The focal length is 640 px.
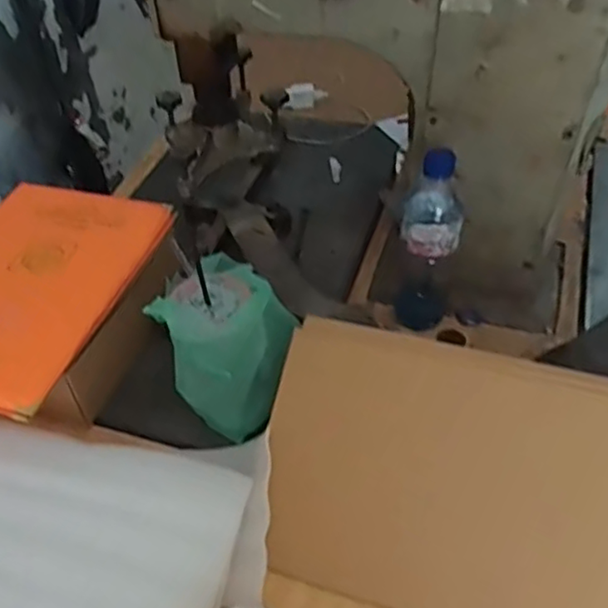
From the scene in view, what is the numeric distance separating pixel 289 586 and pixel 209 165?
1.650ft

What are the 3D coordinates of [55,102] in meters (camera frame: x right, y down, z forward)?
(-0.586, -0.464, 1.454)

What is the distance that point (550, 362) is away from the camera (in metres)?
0.645

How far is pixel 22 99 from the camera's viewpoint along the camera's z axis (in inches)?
53.28

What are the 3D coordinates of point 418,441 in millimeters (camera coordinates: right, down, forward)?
(105, 132, 612)

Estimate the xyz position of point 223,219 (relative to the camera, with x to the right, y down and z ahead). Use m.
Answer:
(-0.122, -0.119, 0.917)

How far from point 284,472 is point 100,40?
1.320 meters

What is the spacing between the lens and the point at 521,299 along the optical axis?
804 millimetres

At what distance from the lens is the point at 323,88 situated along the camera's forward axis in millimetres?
1191

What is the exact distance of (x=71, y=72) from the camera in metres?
1.490

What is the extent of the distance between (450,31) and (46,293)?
49.2 cm

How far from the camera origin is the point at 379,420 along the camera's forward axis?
0.621 m

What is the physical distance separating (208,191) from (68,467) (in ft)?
1.642

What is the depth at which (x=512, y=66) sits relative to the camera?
643mm

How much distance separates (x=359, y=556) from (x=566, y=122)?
46.3cm

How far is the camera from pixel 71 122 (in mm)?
1421

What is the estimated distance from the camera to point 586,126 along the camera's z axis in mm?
663
